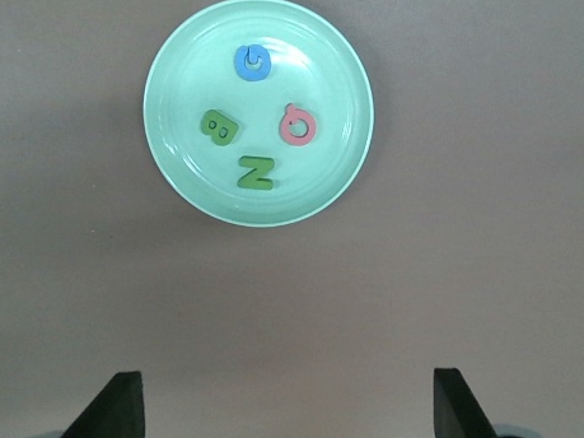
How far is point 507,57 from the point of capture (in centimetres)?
42.5

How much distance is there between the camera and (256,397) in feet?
1.78

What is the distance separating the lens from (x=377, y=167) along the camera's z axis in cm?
46.0

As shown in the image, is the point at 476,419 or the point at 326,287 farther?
the point at 326,287

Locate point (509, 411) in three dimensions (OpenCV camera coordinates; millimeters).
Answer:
(246, 218, 548)

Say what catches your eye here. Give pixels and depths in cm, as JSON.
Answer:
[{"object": "mint green plate", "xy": [171, 147], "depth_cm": 44.3}]

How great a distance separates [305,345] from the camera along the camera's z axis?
20.58 inches

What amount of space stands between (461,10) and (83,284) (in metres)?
0.44

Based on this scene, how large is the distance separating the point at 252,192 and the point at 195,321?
0.15 meters

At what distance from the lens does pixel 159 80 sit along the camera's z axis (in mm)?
420

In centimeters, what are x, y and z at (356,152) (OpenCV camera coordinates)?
(5.8, -6.0, 43.8)

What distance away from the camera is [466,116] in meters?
0.44

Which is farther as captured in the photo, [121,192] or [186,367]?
[186,367]

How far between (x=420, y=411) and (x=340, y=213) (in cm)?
25.2

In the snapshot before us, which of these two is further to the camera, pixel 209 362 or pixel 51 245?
pixel 209 362

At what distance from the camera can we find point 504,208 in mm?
471

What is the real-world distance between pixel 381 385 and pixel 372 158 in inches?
9.90

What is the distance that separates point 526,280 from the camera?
0.50 meters
